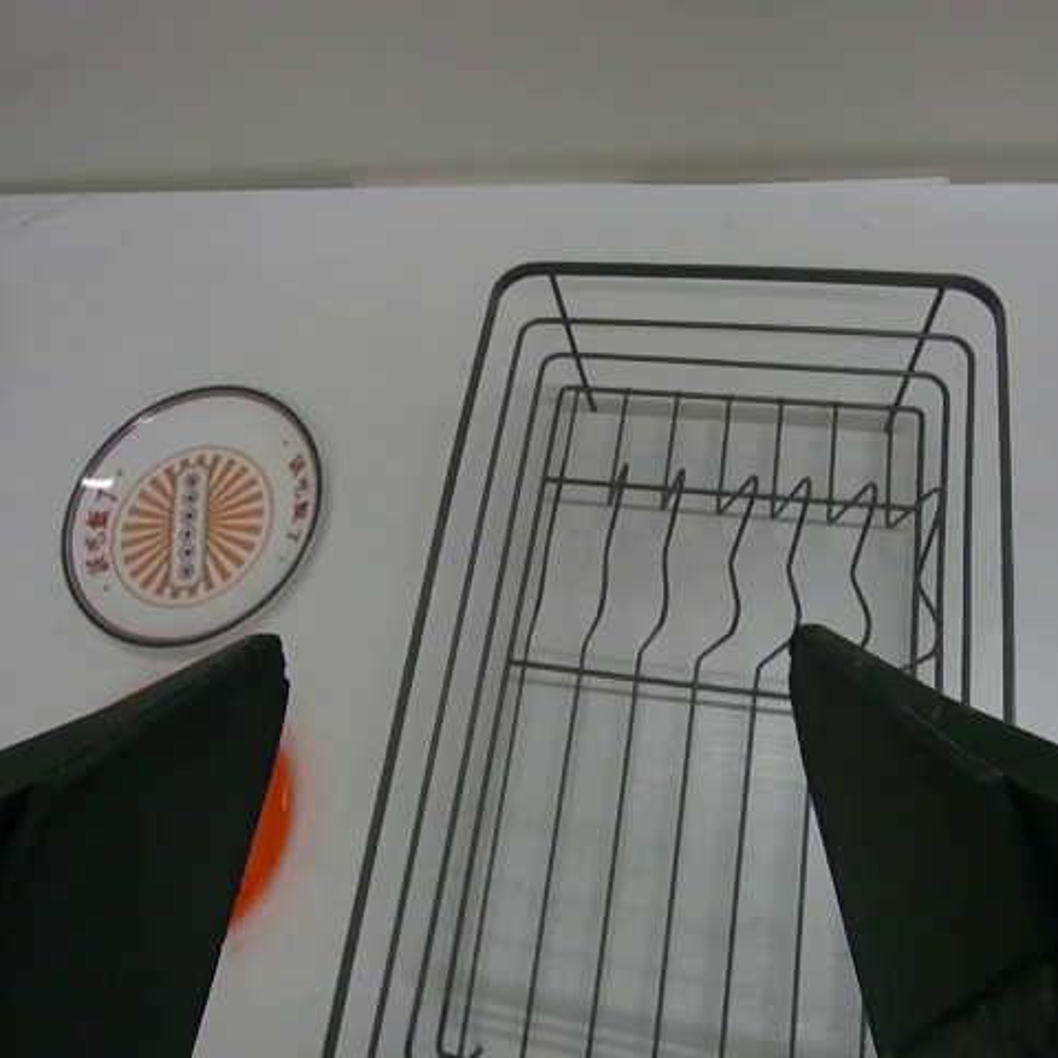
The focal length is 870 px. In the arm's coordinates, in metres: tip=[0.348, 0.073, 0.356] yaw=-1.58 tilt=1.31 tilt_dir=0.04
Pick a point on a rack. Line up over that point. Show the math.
Rack: pixel (726, 457)
Going straight down, the gripper lands at: (669, 841)
Offset right in the picture ≈ 0.045 m
Offset up in the picture ≈ 0.212 m
Picture right, in the arm's axes = (cos(yaw), sin(yaw)) = (cos(-1.58), sin(-1.58)) = (-0.009, -1.000)
Picture up, in the arm's axes = (-sin(yaw), cos(yaw)) = (1.000, -0.009)
Move = offset right × picture right + offset up × picture up = 0.045 × (-0.009, -1.000) + 0.212 × (1.000, -0.009) = (0.212, -0.047) m
Goal = tip + move = (0.348, 0.073) + (0.212, -0.047) = (0.560, 0.026) m
Distance to move = √(0.212² + (-0.047)²) = 0.217 m
Lined up before the move (within 0.02 m)? 0.217 ≥ 0.02, so no
